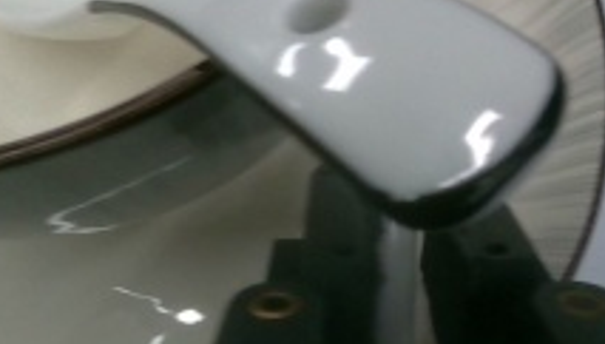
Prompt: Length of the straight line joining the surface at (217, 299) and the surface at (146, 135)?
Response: Approximately 0.064 m.

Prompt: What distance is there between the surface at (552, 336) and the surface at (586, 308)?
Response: Approximately 0.008 m.

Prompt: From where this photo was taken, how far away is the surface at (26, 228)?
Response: Approximately 0.081 m.

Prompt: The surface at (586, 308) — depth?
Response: Approximately 0.068 m.

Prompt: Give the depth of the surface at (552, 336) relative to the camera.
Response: Approximately 0.063 m.

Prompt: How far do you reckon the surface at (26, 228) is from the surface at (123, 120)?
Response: Approximately 0.029 m.

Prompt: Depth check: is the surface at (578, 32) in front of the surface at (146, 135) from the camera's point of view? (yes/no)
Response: No.

